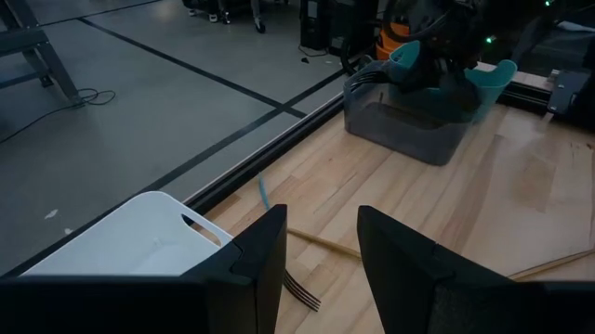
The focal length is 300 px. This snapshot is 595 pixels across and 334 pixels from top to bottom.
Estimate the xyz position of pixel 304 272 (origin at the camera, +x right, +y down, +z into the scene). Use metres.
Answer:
(0.005, 0.111, 0.324)

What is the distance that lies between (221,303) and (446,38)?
41.0 centimetres

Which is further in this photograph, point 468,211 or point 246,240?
point 468,211

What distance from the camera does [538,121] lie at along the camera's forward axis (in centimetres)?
53.8

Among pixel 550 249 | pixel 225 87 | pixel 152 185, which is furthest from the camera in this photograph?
pixel 225 87

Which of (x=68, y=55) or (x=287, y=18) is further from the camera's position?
(x=287, y=18)

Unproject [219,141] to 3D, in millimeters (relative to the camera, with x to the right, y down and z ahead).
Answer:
(-493, -175, 1866)

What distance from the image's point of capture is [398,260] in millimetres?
74

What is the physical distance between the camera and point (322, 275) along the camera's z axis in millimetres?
322

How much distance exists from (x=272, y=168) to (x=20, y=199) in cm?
173.0

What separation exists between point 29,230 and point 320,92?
1910mm

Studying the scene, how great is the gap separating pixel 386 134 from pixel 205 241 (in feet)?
1.015

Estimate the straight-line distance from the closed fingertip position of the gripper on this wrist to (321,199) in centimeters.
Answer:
29.5

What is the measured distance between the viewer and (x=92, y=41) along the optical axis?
10.335ft

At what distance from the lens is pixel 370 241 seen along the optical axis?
9.1cm

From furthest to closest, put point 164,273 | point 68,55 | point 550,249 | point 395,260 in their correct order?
point 68,55, point 550,249, point 164,273, point 395,260

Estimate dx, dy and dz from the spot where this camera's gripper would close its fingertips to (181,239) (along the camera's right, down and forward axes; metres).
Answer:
(-0.138, 0.057, 0.217)

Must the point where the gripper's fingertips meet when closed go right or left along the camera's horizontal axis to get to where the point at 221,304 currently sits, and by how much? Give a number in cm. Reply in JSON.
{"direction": "left", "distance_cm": 2.0}

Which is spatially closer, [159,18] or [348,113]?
[348,113]

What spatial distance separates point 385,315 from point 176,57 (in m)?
3.189

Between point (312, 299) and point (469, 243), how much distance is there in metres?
0.197

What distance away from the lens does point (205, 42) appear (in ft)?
10.214

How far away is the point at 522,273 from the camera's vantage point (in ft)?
1.053

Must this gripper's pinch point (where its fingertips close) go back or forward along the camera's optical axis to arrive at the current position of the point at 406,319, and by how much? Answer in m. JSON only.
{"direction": "back", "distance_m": 0.040}

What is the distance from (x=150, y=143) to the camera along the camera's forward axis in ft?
6.077

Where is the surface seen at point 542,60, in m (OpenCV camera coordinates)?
(1.633, -0.734, 2.000)

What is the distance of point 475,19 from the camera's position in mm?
345
